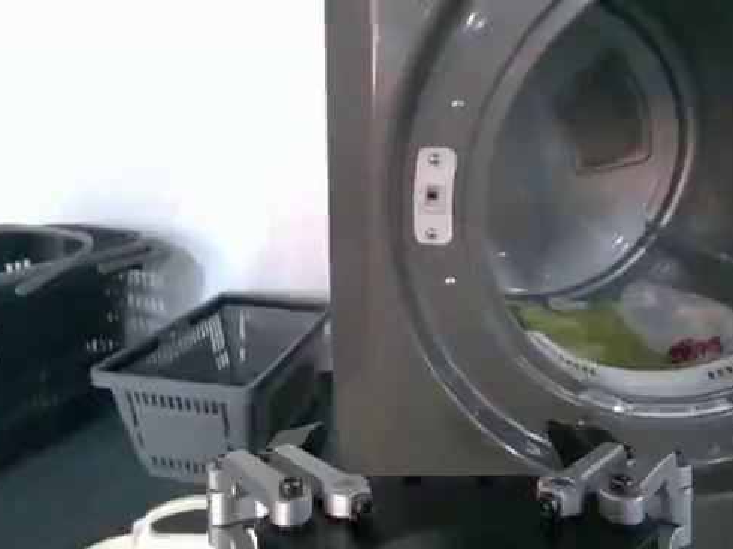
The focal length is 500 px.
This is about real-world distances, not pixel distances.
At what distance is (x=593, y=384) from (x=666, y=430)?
1.2 centimetres

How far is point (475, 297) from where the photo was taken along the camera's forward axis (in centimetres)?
6.1

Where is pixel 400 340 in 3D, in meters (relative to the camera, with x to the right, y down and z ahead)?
(0.004, 0.008, 0.061)

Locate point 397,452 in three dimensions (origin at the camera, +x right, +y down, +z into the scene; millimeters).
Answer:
(4, 24, 66)

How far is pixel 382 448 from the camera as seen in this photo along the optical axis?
0.217ft

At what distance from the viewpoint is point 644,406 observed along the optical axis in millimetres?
66

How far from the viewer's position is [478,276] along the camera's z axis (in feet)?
0.200

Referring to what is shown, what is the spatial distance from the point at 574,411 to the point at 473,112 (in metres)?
0.042

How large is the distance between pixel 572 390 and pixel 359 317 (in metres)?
0.031

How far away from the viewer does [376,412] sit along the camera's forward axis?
6.5 centimetres

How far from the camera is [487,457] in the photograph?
6.5 cm

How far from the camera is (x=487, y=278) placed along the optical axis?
0.061m

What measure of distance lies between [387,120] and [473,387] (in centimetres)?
3.5

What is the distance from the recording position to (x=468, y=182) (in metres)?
0.057
